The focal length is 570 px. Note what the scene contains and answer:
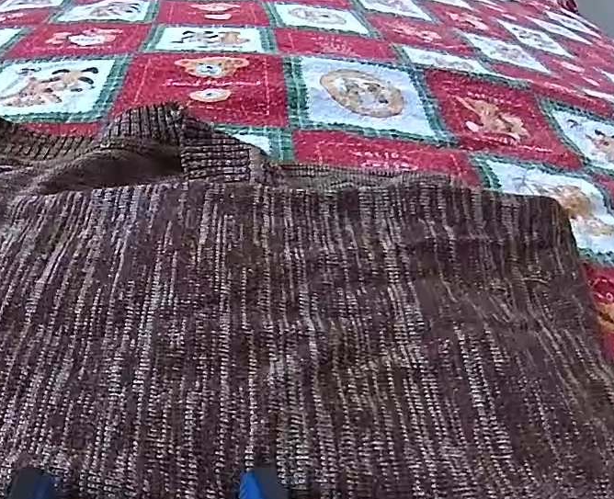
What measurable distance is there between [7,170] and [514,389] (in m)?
0.19

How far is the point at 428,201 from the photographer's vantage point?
0.20 metres

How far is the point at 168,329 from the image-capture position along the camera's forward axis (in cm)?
14.6

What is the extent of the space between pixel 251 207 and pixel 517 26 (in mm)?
603

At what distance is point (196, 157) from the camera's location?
0.22 m

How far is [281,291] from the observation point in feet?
0.54

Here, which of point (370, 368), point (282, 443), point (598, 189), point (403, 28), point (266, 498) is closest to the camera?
point (266, 498)

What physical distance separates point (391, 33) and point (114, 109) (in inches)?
11.26

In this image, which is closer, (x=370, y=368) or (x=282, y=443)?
(x=282, y=443)

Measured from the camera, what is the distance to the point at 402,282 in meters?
0.17

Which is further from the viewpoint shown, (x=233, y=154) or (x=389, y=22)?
(x=389, y=22)

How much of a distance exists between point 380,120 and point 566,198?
4.27 inches

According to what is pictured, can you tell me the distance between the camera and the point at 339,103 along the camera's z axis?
1.035 ft

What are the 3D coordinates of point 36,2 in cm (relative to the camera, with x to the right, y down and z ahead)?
(-24.7, -25.8, 47.9)

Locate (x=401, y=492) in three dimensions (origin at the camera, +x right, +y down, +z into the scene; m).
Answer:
(0.024, 0.053, 0.119)

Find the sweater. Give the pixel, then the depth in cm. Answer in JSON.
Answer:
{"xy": [230, 330], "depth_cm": 14.9}

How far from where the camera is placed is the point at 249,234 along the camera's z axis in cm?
17.9

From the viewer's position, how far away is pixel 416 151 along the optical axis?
281 mm
